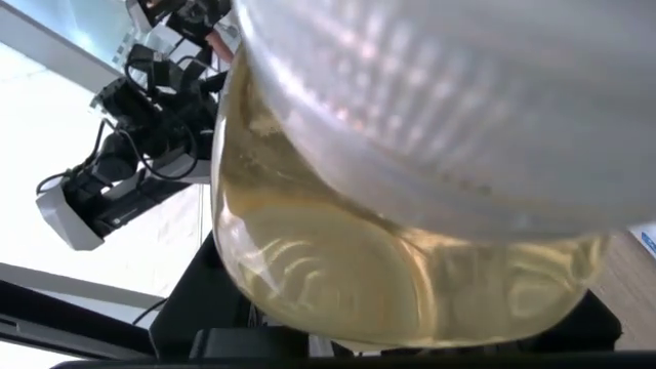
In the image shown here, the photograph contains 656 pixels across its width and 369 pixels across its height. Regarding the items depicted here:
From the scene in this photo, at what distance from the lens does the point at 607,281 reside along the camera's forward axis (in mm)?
314

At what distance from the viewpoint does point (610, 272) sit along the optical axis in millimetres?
315
